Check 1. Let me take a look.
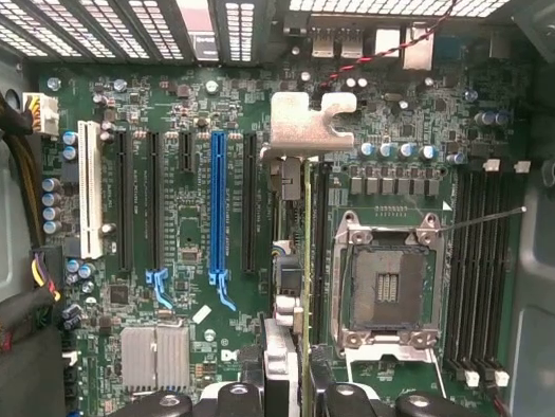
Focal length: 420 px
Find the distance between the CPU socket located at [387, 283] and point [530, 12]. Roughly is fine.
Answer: 7 in.
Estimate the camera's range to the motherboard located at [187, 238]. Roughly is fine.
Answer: 11 in.
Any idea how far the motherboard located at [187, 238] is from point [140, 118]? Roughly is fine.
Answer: 3 in.
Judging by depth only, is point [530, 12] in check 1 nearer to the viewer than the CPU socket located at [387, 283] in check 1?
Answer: Yes.
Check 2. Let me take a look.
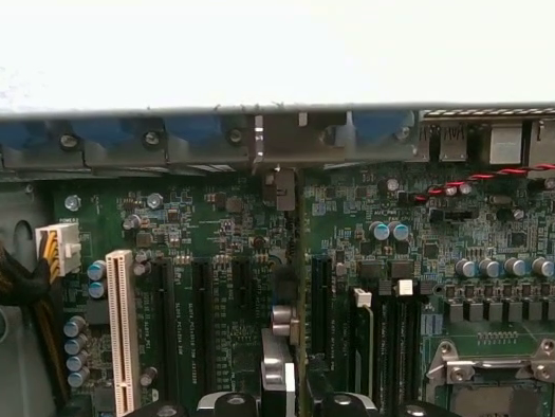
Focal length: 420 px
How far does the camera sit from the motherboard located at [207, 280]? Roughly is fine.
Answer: 8 in.
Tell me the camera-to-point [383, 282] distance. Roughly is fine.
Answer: 8 in.
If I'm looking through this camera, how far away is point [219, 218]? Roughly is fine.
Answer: 8 in.
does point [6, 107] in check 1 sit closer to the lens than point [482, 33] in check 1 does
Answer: Yes.
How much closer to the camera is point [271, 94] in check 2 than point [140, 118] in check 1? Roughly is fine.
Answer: 8 in.
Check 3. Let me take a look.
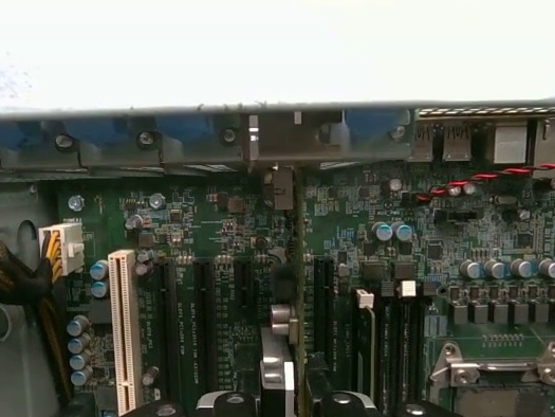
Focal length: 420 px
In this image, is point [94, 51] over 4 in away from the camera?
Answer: No.
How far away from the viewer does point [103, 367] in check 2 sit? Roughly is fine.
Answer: 8 in.
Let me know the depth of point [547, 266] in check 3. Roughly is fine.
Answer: 8 in.
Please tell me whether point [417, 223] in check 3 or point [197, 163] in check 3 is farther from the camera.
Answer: Point [417, 223] in check 3.
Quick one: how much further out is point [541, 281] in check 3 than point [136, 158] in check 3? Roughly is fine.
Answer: 5 in.
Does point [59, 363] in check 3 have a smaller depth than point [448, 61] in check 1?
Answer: Yes.
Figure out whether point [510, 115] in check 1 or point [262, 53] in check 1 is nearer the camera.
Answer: Point [262, 53] in check 1.
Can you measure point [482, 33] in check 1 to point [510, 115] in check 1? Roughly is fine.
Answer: 2 in.
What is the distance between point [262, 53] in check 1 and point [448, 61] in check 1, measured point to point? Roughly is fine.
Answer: 5 in.
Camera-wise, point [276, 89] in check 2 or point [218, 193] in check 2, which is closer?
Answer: Point [276, 89] in check 2.
